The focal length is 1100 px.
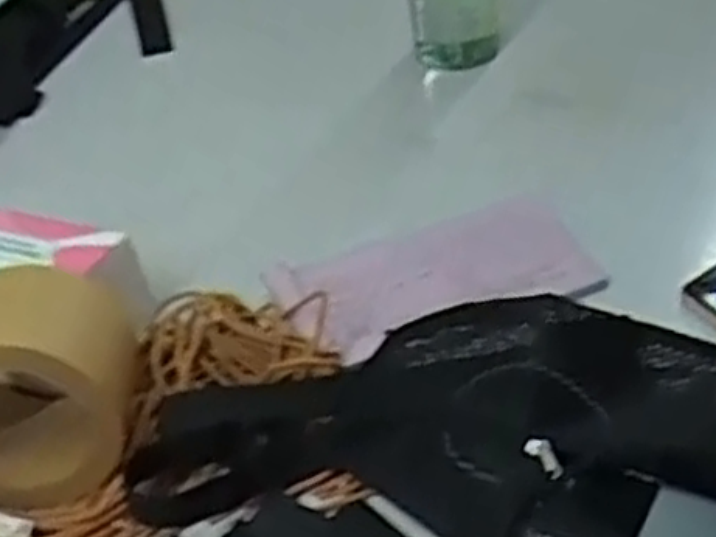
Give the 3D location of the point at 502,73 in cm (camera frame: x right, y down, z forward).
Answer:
(12.0, -16.1, 92.2)

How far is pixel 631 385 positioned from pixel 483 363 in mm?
79

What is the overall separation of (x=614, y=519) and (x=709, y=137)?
0.89 m

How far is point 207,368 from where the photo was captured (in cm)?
63.0

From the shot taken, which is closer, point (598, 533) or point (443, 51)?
point (598, 533)

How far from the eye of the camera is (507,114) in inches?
39.03

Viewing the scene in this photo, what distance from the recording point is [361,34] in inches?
36.48

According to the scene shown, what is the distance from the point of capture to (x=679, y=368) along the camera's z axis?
1.879 feet

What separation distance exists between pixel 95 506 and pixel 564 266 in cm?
31.0

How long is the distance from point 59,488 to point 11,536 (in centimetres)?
3.3

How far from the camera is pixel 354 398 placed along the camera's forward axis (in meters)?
0.57

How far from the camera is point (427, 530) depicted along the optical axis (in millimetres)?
541

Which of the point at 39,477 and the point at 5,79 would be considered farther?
the point at 5,79

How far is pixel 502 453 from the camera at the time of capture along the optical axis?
51.0cm

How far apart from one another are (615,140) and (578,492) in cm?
69.8

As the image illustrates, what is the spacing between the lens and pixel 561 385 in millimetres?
569

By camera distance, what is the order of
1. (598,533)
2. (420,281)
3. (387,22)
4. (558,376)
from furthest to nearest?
(387,22), (420,281), (558,376), (598,533)

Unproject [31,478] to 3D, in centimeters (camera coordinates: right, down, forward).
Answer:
(-16.7, 10.8, 57.5)

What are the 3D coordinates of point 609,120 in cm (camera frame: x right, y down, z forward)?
(24.9, -14.7, 108.7)

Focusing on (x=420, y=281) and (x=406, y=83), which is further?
(x=406, y=83)

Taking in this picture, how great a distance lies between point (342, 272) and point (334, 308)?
23 mm

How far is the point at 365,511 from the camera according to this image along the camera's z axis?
56.7 cm

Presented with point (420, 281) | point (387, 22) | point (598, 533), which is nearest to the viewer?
point (598, 533)
